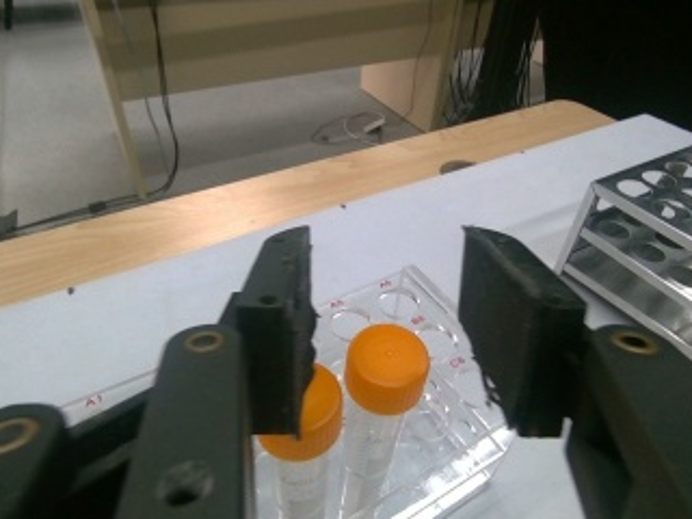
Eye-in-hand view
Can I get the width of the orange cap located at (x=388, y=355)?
2.0 cm, roughly.
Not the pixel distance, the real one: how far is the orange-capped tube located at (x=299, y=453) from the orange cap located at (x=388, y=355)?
approx 3.2 cm
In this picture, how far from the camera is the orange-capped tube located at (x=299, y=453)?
9.8 cm or so.
